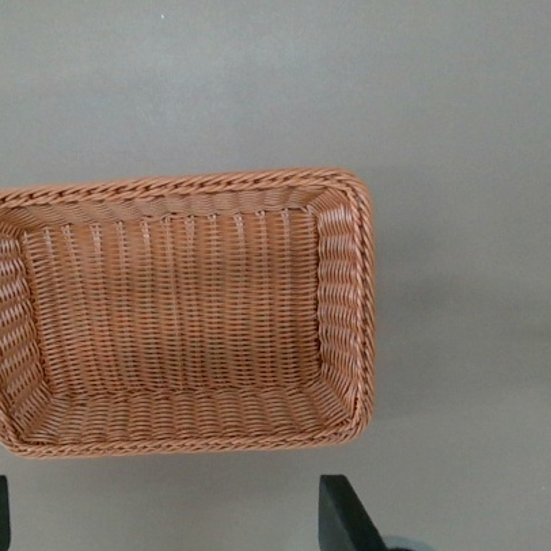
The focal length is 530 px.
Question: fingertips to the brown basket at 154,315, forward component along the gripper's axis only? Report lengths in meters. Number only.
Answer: 0.34

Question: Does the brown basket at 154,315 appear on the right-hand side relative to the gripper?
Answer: no

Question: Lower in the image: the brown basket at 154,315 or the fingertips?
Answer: the fingertips

